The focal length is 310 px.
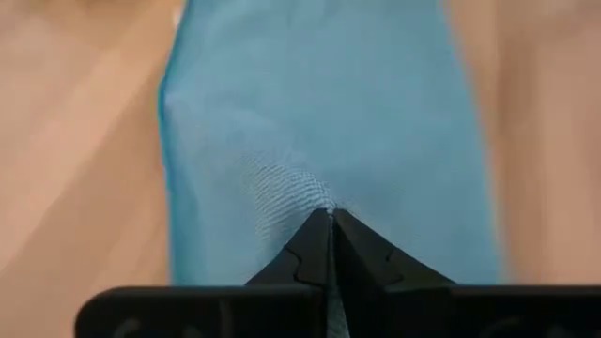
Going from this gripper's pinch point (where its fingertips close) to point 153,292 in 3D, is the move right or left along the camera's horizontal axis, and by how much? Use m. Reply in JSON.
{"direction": "left", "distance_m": 0.027}

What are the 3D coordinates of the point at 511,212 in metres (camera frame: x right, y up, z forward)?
(0.111, -0.022, 0.161)

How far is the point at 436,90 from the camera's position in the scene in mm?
204

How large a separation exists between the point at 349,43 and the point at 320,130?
79mm

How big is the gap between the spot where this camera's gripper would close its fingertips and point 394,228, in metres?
0.06

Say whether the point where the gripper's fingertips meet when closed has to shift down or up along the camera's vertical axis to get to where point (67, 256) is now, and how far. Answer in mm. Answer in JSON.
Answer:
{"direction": "down", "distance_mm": 26}

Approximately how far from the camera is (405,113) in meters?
0.20

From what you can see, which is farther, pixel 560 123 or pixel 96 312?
pixel 560 123

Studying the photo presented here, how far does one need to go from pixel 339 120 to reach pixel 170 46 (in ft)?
0.50

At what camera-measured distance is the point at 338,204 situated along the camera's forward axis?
0.538 feet

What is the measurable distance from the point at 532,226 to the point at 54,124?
11.76 inches

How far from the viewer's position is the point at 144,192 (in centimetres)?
17.6

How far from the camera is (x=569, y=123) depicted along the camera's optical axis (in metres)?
0.19

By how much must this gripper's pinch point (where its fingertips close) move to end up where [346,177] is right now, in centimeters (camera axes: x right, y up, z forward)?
(1.4, 1.6, 6.3)

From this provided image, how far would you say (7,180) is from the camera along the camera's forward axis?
0.601 feet

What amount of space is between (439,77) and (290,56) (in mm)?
106

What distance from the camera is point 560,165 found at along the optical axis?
174mm

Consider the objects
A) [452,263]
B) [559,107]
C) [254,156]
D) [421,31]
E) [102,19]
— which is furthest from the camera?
[102,19]

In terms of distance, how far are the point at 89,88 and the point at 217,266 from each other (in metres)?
0.17

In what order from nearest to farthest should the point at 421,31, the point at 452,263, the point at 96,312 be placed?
the point at 96,312, the point at 452,263, the point at 421,31

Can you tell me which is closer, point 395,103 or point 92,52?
point 395,103

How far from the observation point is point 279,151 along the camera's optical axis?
0.18 m

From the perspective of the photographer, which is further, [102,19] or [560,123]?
[102,19]

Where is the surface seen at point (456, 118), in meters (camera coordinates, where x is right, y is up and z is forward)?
(0.098, 0.034, 0.193)

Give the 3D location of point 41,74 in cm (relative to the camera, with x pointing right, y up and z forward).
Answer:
(-20.0, 7.4, 23.0)

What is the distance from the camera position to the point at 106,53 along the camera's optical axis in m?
0.24

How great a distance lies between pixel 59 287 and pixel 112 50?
182 millimetres
